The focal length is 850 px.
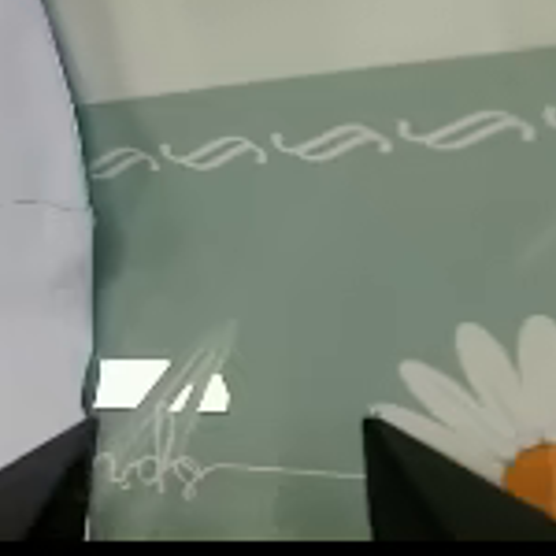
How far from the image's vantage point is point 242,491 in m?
0.31

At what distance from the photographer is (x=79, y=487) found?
17.4 centimetres

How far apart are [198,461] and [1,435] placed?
88mm

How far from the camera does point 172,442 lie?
0.31 metres

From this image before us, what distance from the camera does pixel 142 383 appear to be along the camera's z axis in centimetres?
30.5

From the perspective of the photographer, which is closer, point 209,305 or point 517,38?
point 517,38

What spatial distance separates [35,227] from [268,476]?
120mm

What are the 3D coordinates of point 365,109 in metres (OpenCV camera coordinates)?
(0.023, -0.045, 0.229)

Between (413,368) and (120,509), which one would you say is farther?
(120,509)

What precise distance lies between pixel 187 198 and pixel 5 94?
0.221 ft

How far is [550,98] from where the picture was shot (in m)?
0.21

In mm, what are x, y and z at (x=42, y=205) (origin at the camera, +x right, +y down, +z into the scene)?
(-80, -24, 283)

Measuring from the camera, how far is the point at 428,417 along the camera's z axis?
267 mm

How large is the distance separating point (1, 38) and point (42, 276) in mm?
84

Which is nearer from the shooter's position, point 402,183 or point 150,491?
point 402,183

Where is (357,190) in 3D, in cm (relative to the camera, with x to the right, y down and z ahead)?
(2.2, -2.5, 24.1)

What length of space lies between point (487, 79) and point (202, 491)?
18.5 centimetres

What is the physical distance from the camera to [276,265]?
26.2cm

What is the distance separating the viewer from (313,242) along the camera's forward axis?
0.25 metres

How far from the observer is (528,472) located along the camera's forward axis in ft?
0.86

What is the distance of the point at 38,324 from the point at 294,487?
11.0cm
